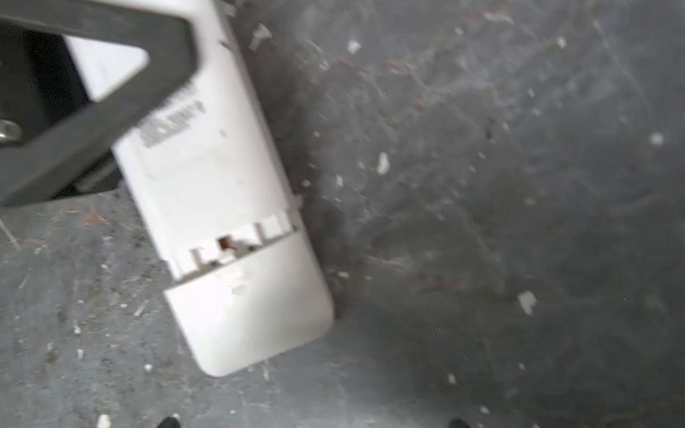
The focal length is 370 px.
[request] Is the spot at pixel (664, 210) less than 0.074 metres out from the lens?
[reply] No
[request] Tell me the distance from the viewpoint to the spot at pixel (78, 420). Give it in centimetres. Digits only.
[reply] 18.7
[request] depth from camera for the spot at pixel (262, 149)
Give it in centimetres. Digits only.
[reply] 12.2
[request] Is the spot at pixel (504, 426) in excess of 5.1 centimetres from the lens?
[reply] Yes
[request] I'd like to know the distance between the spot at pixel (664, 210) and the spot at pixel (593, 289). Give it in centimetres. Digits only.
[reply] 2.6
